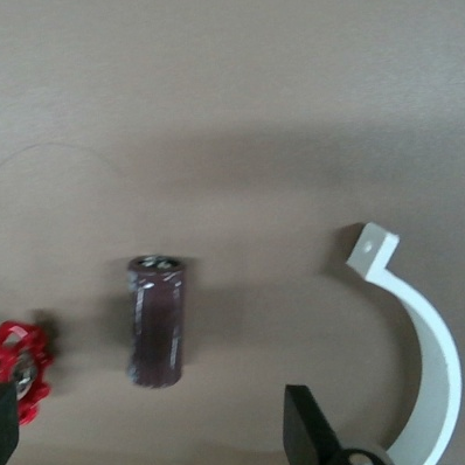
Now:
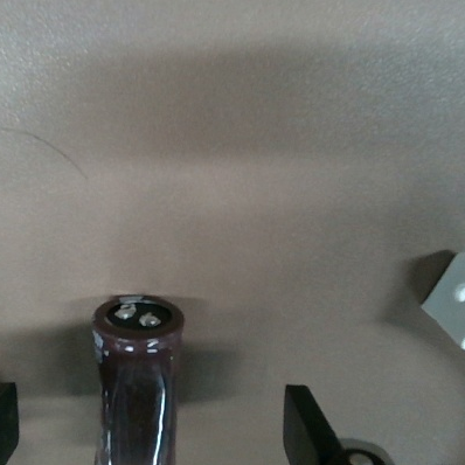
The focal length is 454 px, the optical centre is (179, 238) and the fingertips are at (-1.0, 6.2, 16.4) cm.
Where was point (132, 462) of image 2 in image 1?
[154, 361]
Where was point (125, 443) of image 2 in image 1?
[149, 346]
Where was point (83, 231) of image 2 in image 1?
[121, 212]
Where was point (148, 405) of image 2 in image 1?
[164, 319]
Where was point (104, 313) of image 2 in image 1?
[134, 263]
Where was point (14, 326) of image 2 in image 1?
[72, 278]
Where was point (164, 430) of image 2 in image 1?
[174, 338]
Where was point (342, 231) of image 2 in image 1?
[292, 215]
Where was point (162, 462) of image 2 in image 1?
[174, 361]
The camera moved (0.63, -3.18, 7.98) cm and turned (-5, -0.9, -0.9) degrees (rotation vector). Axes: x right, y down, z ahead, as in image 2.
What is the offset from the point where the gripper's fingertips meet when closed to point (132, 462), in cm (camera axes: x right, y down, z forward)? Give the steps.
Same point in image 1: (154, 361)
Lens distortion: small
Corrected for the turn = (154, 361) rotated by (5, 0.9, 0.9) degrees = (160, 319)
Shift in y = 319 - 462 = -143 px
Pixels from centre = 319 - 238 = 81 px
Depth = (focal length * move down - pixels from centre * move ahead) / shift = (454 * (-3.18) - 81 * 7.98) / (-143) = (-1443.72 - 646.38) / (-143) = -2090.1 / (-143) = 14.6 cm
Right of the camera = (x - centre x) * depth / focal length = (132 - 179) * 14.6 / 454 = -1.5 cm
Down from the camera = (y - centre y) * depth / focal length = (462 - 238) * 14.6 / 454 = 7.2 cm
From the fingertips = (right, down, depth) - fingertips = (-1.5, 7.2, 14.6) - (-1.0, 6.2, 16.4) = (-0.5, 1.0, -1.8) cm
Is that point where the fingertips would close? yes
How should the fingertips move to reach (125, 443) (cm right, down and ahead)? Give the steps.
Same point in image 1: (149, 346)
Lens distortion: small
Corrected for the turn = (149, 346) rotated by (5, 0.9, 0.9) degrees = (155, 304)
Shift in y = 304 - 443 = -139 px
Pixels from centre = 304 - 238 = 66 px
Depth = (focal length * move down - pixels from centre * move ahead) / shift = (454 * (-3.18) - 66 * 7.98) / (-139) = (-1443.72 - 526.68) / (-139) = -1970.4 / (-139) = 14.2 cm
Right of the camera = (x - centre x) * depth / focal length = (125 - 179) * 14.2 / 454 = -1.7 cm
Down from the camera = (y - centre y) * depth / focal length = (443 - 238) * 14.2 / 454 = 6.4 cm
From the fingertips = (right, down, depth) - fingertips = (-1.7, 6.4, 14.2) - (-1.0, 6.2, 16.4) = (-0.7, 0.2, -2.2) cm
Is that point where the fingertips would close? yes
